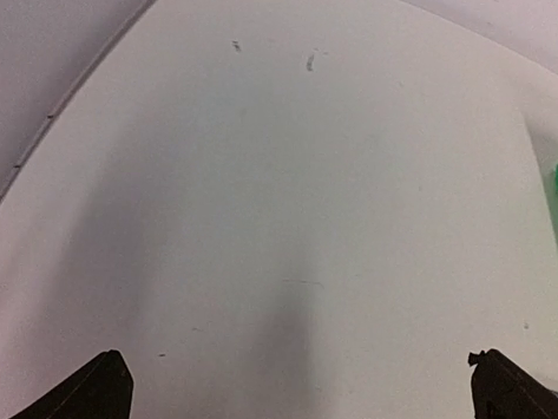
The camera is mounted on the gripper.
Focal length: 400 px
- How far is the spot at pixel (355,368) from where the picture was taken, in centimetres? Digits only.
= 20.0
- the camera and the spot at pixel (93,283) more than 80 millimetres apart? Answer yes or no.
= yes
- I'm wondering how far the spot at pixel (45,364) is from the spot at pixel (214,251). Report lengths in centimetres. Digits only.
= 11.0
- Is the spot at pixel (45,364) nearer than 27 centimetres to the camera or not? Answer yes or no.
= yes
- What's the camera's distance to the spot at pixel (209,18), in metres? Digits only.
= 0.328
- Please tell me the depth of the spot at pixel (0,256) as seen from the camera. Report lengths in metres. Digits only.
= 0.188
